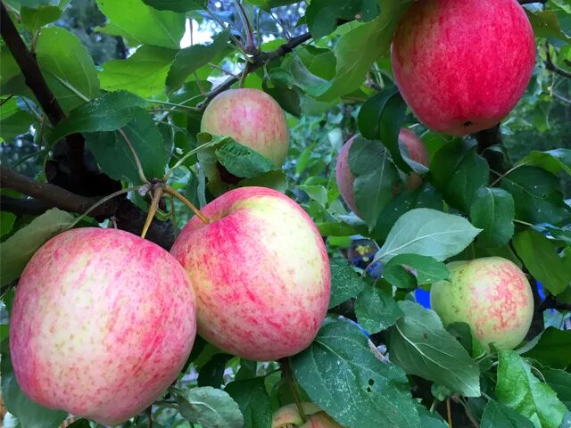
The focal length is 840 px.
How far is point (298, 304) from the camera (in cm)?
35.4
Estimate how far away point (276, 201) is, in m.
0.367
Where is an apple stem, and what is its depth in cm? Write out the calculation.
Position in the image: (293, 386)
Edge pixels: (283, 358), (304, 422)
Span in the image = sqrt((304 - 283)^2 + (422 - 358)^2) = 67 px
True span ≈ 3.1 cm
Distance = focal length * true span / span in the image = 840 * 3.1 / 67 = 38.9 cm
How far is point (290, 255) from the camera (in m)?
0.352
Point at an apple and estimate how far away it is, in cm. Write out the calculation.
Position in the image: (101, 324)
Edge pixels: (63, 409), (140, 238)
Span in the image = sqrt((140 - 63)^2 + (409 - 238)^2) = 188 px
True span ≈ 7.2 cm
Distance = focal length * true span / span in the image = 840 * 7.2 / 188 = 32.2 cm
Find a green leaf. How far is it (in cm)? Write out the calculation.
Position in the image: (428, 235)
Edge pixels: (384, 242), (481, 229)
Span in the image = sqrt((481 - 384)^2 + (242 - 229)^2) = 98 px
True span ≈ 5.0 cm
Distance = focal length * true span / span in the image = 840 * 5.0 / 98 = 42.9 cm
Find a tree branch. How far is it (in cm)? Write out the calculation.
Position in the image: (256, 65)
Edge pixels: (196, 106), (308, 32)
Span in the image = sqrt((308 - 196)^2 + (106 - 32)^2) = 134 px
True span ≈ 8.3 cm
Distance = focal length * true span / span in the image = 840 * 8.3 / 134 = 52.0 cm
